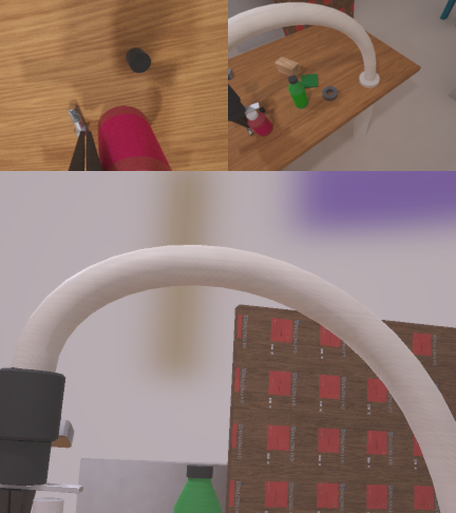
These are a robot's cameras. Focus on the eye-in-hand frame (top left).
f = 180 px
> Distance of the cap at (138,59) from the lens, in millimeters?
Depth: 155 millimeters.
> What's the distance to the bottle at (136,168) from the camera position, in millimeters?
Close to 124 millimeters.
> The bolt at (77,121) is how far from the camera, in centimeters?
It's about 18.2 centimeters away.
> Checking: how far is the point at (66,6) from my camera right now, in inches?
It's 5.8 inches away.
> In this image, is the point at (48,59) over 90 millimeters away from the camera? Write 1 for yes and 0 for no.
1
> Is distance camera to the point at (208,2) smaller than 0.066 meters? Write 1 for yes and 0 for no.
0
